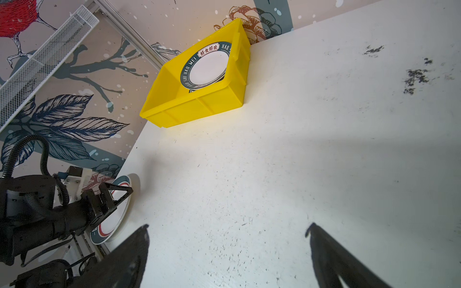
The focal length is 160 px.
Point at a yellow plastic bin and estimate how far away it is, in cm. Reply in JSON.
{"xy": [173, 106], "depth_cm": 46.0}
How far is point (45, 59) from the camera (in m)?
0.505
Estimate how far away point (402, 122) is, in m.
0.236
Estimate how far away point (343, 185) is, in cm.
24.0
